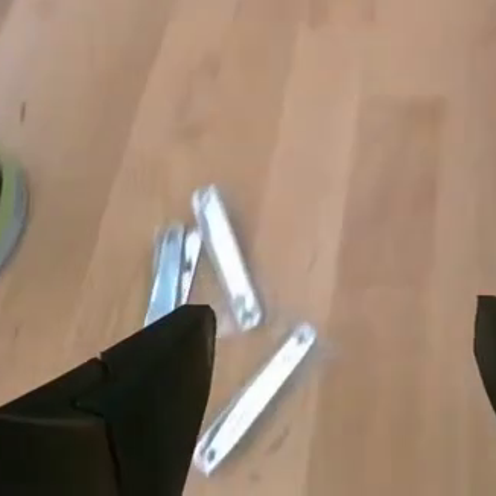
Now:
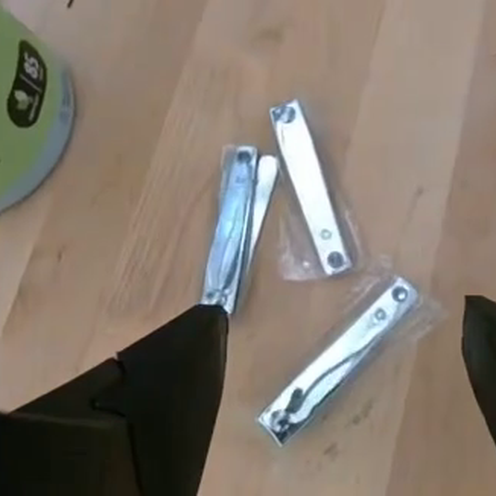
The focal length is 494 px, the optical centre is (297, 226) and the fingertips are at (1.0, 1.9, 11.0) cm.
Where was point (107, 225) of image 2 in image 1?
[57, 304]
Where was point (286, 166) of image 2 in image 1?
[207, 240]
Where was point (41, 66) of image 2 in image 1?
out of view
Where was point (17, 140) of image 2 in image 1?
out of view
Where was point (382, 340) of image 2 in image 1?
[292, 376]
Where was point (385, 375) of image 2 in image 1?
[296, 408]
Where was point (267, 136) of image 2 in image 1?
[191, 217]
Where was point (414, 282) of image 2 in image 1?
[314, 329]
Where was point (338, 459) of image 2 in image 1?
[260, 483]
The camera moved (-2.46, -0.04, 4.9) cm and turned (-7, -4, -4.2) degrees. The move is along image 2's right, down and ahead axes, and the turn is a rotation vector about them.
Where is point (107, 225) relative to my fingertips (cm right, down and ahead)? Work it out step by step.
Same point in image 1: (57, 304)
Lens distortion: small
Without the rotation = (57, 304) rotated by (7, 4, 4.2) degrees = (98, 226)
Shift in x = 98 - 107 = -9 px, too small to triangulate
Depth ≈ 23.9 cm
Right of the camera = (x - centre x) · depth / focal length = (107 - 297) · 23.9 / 494 = -9.2 cm
Down from the camera = (y - centre y) · depth / focal length = (225 - 226) · 23.9 / 494 = 0.0 cm
Offset = (right, down, depth) - fingertips = (-9.2, 0.0, 23.9) - (1.0, 1.9, 11.0) = (-10.2, -1.9, 12.9) cm
Would closing now pinch that exact spot? no
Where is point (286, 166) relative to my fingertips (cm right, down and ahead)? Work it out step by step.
Same point in image 1: (207, 240)
Lens distortion: small
Without the rotation = (207, 240) rotated by (7, 4, 4.2) degrees = (243, 174)
Shift in x = 243 - 286 = -43 px
Pixels from centre = 243 - 297 = -54 px
Depth = (focal length · move right - pixels from centre · move ahead) / shift = (494 · (-2.46) - (-54) · 4.9) / (-43) = (-1215.24 - (-264.6)) / (-43) = -950.64 / (-43) = 22.1 cm
Right of the camera = (x - centre x) · depth / focal length = (286 - 297) · 22.1 / 494 = -0.5 cm
Down from the camera = (y - centre y) · depth / focal length = (166 - 226) · 22.1 / 494 = -2.7 cm
Offset = (right, down, depth) - fingertips = (-0.5, -2.7, 22.1) - (1.0, 1.9, 11.0) = (-1.5, -4.6, 11.1) cm
Would closing now pinch that exact spot? no
